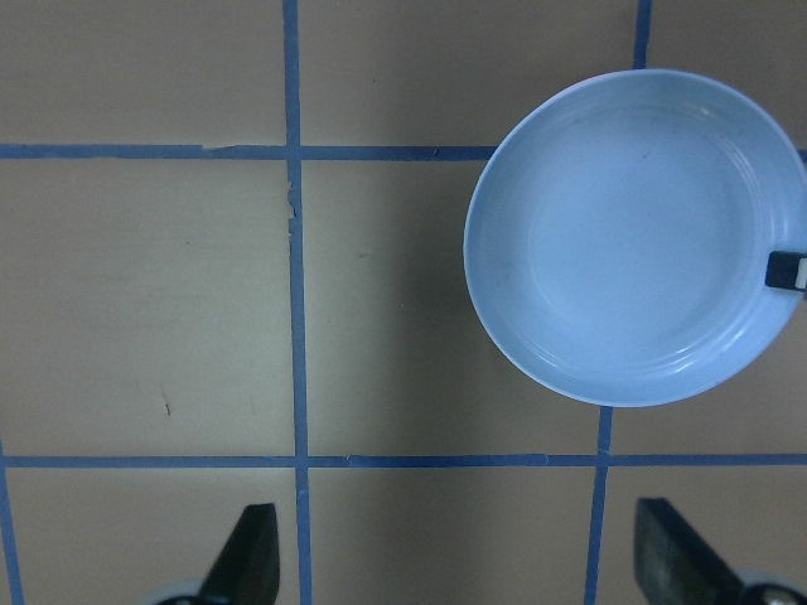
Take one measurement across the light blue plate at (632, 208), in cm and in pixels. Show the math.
Physical size ≈ 22.5 cm
Opposite edges: (635, 71), (635, 405)
Size in pixels = 405 − 71 = 334 px
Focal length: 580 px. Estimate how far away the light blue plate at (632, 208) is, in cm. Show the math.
Depth = focal length × physical size ÷ size in pixels = 580 × 22.5 ÷ 334 = 39.1 cm
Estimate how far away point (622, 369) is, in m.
0.430
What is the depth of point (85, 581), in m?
0.490
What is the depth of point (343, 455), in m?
0.469
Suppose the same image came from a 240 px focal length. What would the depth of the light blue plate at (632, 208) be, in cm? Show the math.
Depth = focal length × physical size ÷ size in pixels = 240 × 22.5 ÷ 334 = 16.2 cm
